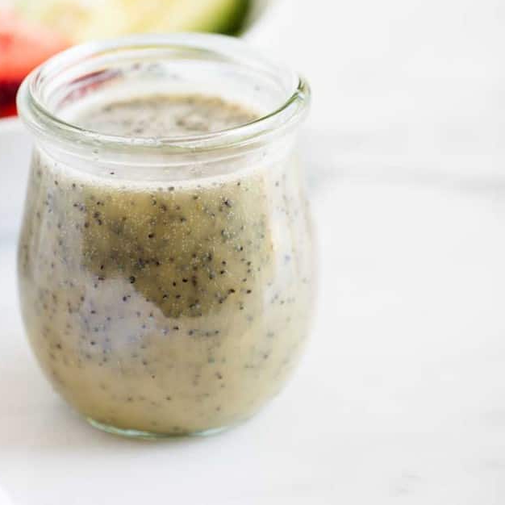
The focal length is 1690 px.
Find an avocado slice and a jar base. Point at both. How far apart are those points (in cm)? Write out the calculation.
Avocado slice: pixel (210, 2), depth ≈ 57.4 cm
Jar base: pixel (152, 433), depth ≈ 40.3 cm
Gap in the image plane ≈ 12.6 cm
Depth gap = 57.4 − 40.3 = 17.1 cm
Total distance = √(gap in the image plane² + depth gap²) = √(12.6² + 17.1²) = 21.2 cm
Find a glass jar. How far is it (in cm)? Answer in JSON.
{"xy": [166, 237], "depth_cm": 37.6}
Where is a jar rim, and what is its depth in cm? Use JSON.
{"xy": [169, 144], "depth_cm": 36.9}
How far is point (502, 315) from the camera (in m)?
0.451
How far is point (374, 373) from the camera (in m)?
0.429
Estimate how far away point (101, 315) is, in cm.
38.5
